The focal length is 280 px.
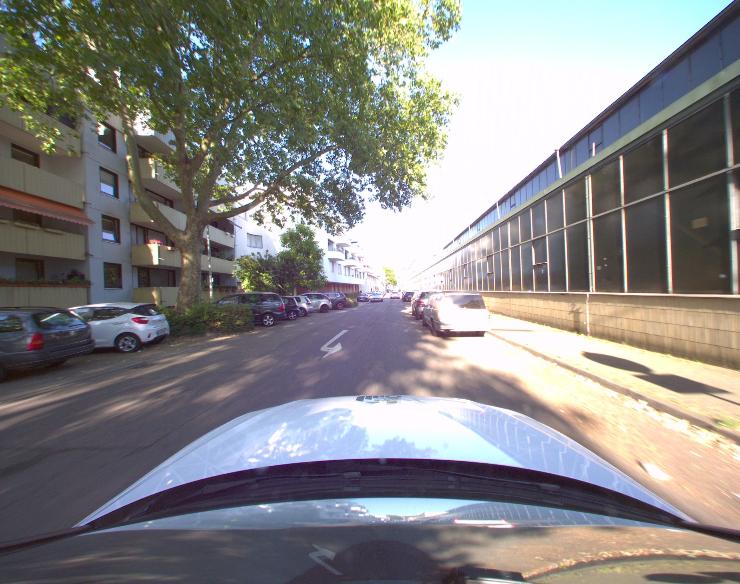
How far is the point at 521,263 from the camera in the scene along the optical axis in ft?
36.8

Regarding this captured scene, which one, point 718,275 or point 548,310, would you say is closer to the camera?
point 718,275

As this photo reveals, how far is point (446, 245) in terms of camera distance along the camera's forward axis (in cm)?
5388

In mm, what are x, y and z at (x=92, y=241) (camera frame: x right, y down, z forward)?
(-15718, -2665, 15364)

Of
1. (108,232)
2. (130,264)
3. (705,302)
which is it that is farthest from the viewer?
(130,264)

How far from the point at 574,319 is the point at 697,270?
3354 mm

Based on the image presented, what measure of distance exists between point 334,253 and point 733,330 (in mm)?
36480

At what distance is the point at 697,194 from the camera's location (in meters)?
4.67

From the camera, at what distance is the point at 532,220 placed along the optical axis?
10.3 meters

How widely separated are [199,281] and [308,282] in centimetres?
1768

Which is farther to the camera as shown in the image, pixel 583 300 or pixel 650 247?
pixel 583 300

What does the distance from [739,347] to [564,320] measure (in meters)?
4.24

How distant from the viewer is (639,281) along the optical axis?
5.85 metres

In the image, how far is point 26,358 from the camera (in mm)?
5694

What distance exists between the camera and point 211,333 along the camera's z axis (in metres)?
11.3

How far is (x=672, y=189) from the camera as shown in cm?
512

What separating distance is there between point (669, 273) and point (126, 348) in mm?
13521

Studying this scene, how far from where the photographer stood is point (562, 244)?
849 cm

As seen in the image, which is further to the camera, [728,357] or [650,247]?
[650,247]

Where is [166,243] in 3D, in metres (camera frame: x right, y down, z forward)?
(-16.32, -3.63, 21.63)

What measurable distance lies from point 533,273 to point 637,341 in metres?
4.73

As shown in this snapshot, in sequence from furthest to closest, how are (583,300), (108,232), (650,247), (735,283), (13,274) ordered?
(108,232), (13,274), (583,300), (650,247), (735,283)

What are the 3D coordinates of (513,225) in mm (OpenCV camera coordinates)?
(5849, -2737, 11738)
